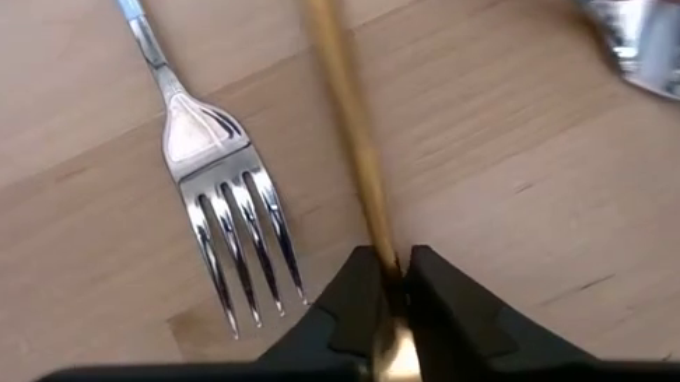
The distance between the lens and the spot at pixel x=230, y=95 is 11.1 cm.
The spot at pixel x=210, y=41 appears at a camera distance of 11.2 cm.
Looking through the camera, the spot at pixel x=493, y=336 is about 6.4 cm away.
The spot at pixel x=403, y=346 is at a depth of 10.7 cm.
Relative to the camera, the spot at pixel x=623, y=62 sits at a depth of 11.0 cm.
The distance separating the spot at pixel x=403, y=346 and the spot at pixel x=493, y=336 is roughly 4.6 cm.
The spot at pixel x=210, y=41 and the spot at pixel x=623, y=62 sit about 10.1 cm from each other.
